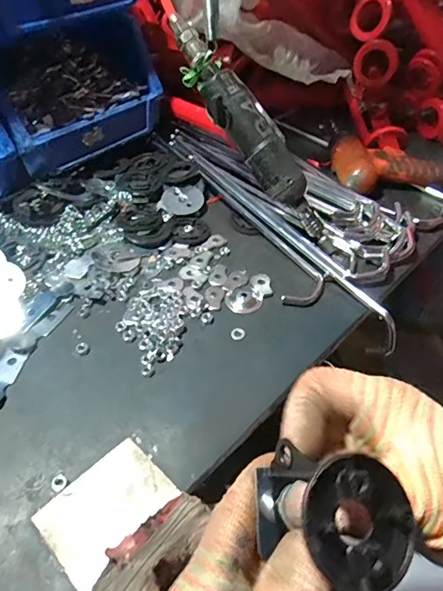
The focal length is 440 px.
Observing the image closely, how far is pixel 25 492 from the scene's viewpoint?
11.21 inches

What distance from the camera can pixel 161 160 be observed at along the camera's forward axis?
0.547m

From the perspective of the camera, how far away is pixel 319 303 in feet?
1.320

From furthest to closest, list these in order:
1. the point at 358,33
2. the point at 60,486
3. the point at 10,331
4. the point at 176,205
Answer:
the point at 358,33
the point at 176,205
the point at 10,331
the point at 60,486

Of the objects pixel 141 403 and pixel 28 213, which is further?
pixel 28 213

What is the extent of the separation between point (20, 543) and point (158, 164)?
1.372 feet

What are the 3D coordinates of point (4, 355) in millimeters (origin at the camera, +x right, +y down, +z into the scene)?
(-175, 49, 357)

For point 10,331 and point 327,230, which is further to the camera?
point 327,230

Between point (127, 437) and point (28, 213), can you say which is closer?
point (127, 437)

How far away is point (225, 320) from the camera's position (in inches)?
15.35

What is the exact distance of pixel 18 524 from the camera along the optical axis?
27.0 cm

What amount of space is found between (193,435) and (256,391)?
0.061 metres

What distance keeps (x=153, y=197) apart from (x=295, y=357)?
25.0 centimetres

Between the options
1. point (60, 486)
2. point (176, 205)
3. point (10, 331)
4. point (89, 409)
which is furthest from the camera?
point (176, 205)

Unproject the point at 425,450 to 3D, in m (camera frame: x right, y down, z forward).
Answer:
(0.086, 0.065, 0.185)

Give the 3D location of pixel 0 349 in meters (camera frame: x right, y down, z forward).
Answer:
(-0.180, 0.044, 0.361)

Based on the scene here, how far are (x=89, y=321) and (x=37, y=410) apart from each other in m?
0.087

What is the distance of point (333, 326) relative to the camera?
1.278ft

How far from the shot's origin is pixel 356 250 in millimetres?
449

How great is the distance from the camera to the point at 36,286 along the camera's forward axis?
0.407 m

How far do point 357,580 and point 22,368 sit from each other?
0.947ft

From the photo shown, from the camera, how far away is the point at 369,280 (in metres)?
0.424

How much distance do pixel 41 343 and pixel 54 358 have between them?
20 mm
